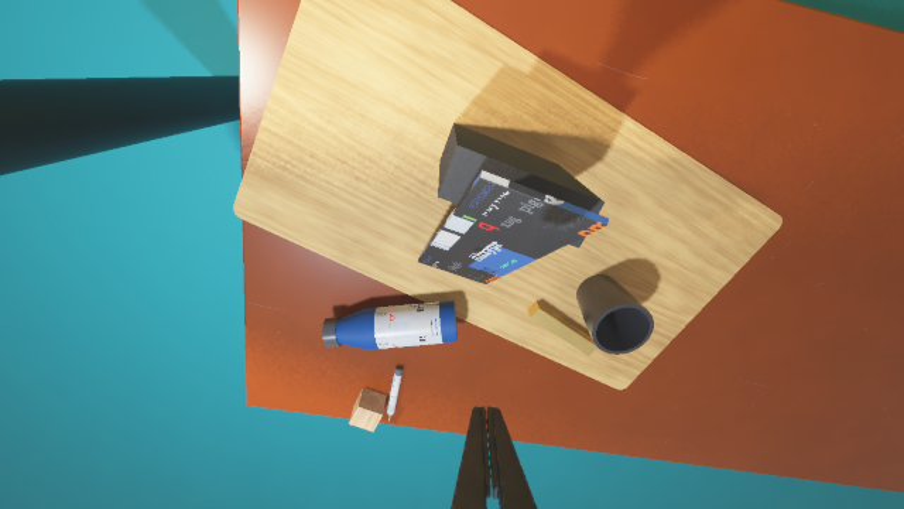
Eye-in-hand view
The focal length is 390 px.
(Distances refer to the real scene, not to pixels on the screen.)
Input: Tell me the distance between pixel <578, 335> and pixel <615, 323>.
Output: 4.1 cm
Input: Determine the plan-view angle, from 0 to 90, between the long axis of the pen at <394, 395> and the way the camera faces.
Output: 14°
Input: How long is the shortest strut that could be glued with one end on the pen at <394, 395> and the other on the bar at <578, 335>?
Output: 15.9 cm
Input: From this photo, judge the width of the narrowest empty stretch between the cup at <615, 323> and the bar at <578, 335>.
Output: 2.1 cm
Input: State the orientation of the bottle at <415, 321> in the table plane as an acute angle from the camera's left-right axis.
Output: 5°
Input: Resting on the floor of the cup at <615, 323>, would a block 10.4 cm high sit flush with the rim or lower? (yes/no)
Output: no
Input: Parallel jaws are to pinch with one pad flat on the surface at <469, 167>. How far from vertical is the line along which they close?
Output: 0°
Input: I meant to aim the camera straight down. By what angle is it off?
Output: 25°
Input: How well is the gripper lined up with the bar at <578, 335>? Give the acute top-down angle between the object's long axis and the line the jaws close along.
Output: 36°
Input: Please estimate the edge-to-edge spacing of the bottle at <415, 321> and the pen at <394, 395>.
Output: 5.0 cm
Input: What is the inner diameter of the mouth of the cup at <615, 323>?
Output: 4.9 cm
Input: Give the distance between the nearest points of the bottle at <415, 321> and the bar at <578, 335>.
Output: 7.8 cm
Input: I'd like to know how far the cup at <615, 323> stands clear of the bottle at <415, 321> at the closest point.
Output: 12.6 cm
